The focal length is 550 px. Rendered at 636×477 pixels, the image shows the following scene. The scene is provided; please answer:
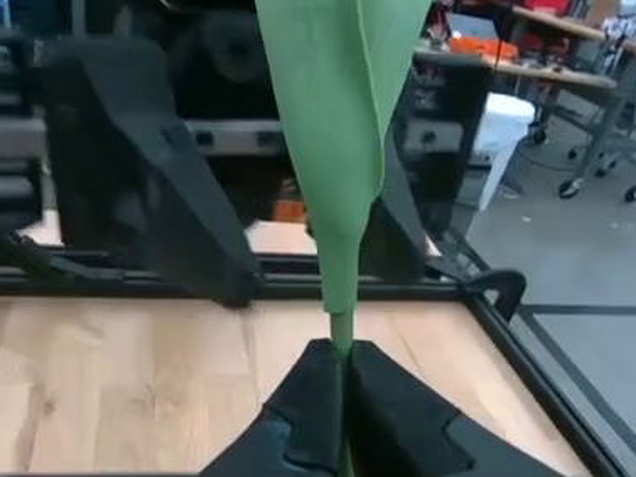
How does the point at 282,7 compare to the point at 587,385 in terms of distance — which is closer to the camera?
the point at 282,7

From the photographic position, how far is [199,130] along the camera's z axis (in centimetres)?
16.7

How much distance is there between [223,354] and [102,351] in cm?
11.8

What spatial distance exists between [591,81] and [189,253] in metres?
3.79

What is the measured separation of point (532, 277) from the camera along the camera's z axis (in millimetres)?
2647

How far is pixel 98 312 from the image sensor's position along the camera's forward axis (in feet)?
1.84

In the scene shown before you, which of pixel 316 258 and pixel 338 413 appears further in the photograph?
pixel 316 258

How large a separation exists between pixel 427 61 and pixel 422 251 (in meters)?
0.09

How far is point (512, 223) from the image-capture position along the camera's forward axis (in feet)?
10.36

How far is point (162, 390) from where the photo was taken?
1.605 feet

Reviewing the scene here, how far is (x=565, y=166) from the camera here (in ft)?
13.84

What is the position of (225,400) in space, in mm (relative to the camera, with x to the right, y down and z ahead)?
(-86, 150, 495)

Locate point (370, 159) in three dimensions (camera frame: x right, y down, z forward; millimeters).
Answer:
(9, -14, 99)

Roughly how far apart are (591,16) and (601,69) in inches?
19.14

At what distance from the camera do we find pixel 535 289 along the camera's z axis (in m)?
2.56

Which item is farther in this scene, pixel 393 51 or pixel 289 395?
pixel 393 51

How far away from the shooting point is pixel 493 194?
345.9 centimetres

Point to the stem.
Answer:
(339, 324)
